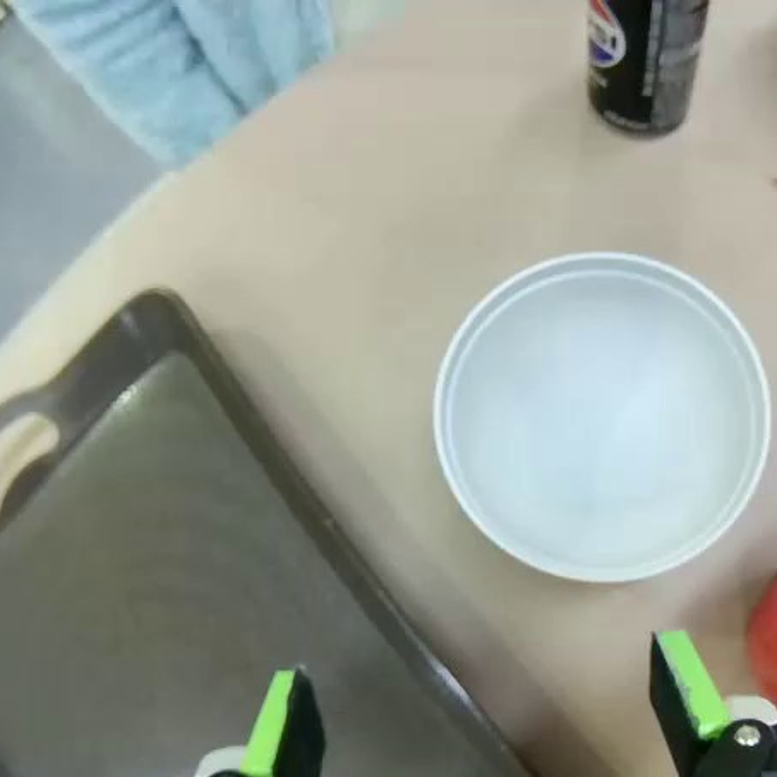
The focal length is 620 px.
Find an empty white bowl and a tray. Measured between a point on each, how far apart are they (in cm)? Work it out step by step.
Empty white bowl: at (604, 414), depth ≈ 24.3 cm
Tray: at (119, 599), depth ≈ 25.7 cm
Offset in the image plane ≈ 23.6 cm
Depth offset = 25.7 − 24.3 = 1.4 cm
Total distance = √(offset in the image plane² + depth offset²) = √(23.6² + 1.4²) = 23.6 cm
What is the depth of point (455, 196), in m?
0.278
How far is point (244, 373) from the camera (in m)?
0.275
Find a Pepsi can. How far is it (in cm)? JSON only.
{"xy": [647, 62], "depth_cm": 22.1}
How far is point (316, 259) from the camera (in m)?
0.283
